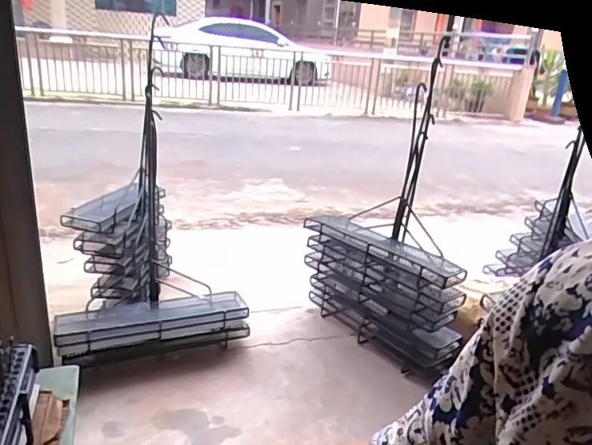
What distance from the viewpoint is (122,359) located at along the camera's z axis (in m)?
1.583

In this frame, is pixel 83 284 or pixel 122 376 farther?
pixel 83 284

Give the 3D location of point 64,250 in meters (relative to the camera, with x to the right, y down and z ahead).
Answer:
(-1.273, 0.152, 2.629)

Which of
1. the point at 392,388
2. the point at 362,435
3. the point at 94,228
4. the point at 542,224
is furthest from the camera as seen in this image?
the point at 542,224

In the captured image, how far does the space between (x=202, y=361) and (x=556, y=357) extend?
61.74 inches

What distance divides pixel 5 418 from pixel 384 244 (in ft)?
4.676

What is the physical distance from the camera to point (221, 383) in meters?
1.565

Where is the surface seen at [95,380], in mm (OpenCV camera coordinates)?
(-615, 485, 1468)

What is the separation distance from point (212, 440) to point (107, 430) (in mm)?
297

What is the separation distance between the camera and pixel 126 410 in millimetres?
1422

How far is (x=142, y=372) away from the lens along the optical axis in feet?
5.156

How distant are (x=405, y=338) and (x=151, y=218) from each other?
1.206 m

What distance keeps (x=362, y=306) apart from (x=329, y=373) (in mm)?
281

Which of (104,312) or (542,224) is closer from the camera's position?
(104,312)

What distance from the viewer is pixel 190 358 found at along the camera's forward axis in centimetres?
167.1

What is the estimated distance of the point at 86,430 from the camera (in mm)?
1338

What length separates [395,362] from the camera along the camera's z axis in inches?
69.68

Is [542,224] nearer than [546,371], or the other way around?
[546,371]

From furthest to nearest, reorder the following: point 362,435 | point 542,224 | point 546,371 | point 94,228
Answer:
point 542,224
point 94,228
point 362,435
point 546,371

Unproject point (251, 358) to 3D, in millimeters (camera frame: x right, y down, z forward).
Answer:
(-160, 492, 1724)

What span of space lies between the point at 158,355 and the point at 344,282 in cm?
77.7

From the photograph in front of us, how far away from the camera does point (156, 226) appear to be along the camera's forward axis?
2.238m

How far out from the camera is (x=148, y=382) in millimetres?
1564
